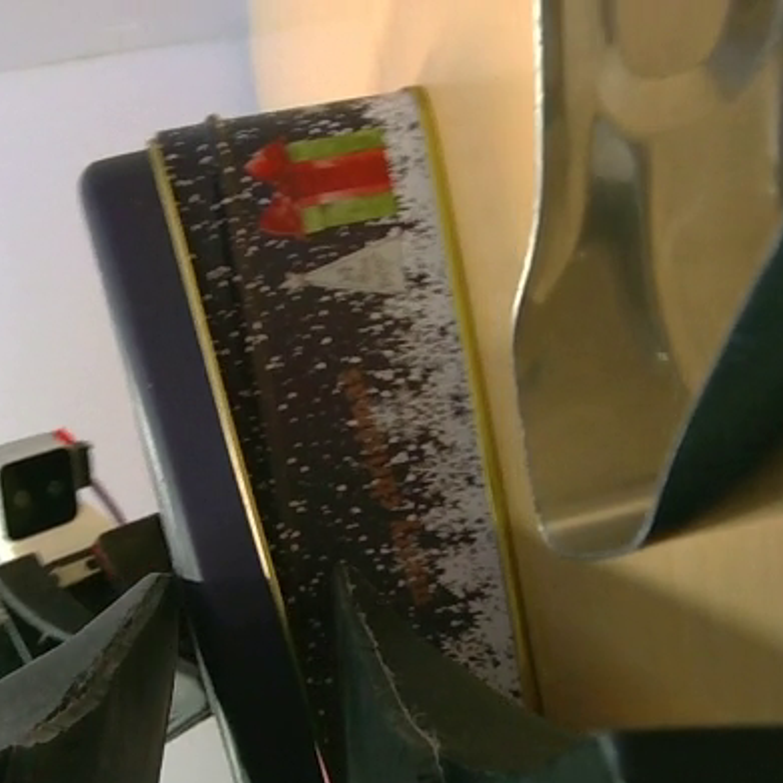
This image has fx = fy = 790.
> How far does the hand have to reach forward to get level with the dark speckled tin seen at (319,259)? Roughly is fine. Don't use digits.
Two inches
